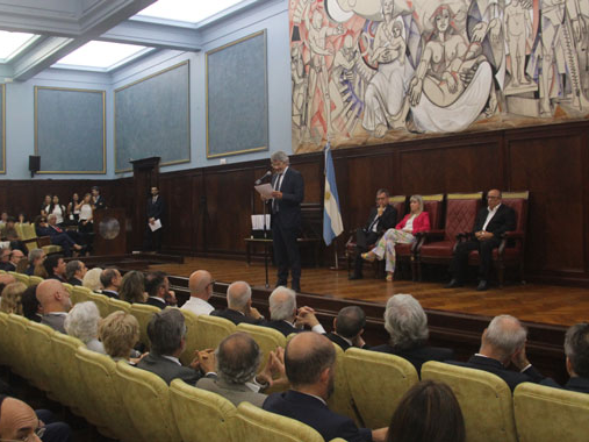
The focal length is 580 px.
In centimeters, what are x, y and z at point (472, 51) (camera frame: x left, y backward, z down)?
(-207, -681, -197)

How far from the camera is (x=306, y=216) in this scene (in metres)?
9.04

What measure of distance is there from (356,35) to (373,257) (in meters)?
3.44

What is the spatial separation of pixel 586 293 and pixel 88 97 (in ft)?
42.5

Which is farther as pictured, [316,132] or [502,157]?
[316,132]

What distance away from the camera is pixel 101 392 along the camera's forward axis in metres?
2.66

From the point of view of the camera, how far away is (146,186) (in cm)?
1363

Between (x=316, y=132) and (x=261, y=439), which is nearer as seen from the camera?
(x=261, y=439)

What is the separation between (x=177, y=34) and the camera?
37.4 ft

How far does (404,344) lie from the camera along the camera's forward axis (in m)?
2.66

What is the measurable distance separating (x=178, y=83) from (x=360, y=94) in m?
5.64

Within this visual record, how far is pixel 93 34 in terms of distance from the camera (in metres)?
10.3

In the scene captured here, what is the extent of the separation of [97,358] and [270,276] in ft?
16.4

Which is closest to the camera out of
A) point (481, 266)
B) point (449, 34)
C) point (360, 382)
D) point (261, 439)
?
point (261, 439)

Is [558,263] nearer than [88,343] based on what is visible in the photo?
No

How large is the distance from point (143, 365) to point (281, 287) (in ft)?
3.25

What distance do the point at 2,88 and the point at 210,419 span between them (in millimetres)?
14299

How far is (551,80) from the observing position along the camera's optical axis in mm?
6146

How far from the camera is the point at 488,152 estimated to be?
676 cm

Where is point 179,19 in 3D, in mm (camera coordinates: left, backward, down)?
(2229, -11262, -3906)

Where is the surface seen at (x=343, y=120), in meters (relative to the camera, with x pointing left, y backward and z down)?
(-0.72, -8.56, -1.48)

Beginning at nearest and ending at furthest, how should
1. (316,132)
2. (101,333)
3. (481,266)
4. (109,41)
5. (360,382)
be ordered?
1. (360,382)
2. (101,333)
3. (481,266)
4. (316,132)
5. (109,41)

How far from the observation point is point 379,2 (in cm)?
791
